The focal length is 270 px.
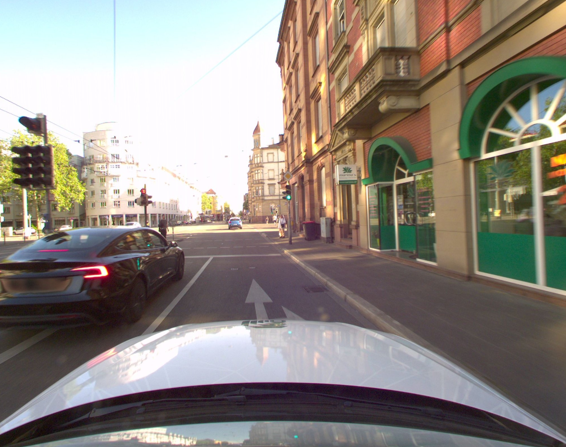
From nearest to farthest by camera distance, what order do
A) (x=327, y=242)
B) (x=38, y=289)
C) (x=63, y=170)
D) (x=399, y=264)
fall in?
(x=38, y=289), (x=399, y=264), (x=327, y=242), (x=63, y=170)

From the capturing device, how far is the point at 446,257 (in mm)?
6342

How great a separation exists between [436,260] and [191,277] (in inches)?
236

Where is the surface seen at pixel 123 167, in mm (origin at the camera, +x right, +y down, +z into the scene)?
(-37884, -12977, 60995)

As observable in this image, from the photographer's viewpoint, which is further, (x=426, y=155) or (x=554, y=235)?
(x=426, y=155)

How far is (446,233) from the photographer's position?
628 centimetres

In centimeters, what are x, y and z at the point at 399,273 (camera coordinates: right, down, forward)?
(269, 115, 669)

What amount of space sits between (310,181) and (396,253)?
353 inches

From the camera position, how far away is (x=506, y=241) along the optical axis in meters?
5.14

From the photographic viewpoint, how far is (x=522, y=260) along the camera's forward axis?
4.90 metres

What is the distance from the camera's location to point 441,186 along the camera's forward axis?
6307 mm

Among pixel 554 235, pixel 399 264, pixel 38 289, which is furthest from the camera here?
pixel 399 264

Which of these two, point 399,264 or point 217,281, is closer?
point 217,281

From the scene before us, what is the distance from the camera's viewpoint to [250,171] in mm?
79047

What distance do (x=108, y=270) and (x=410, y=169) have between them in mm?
6978

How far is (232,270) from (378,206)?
5184mm

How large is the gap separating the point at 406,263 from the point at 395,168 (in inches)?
124

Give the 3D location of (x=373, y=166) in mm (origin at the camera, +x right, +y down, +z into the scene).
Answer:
(2952, -1870, 9273)

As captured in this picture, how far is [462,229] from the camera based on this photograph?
19.2 feet

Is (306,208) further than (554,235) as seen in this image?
Yes

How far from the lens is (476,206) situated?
19.1ft

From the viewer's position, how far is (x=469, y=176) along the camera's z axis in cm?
583

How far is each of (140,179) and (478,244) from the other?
70.1m
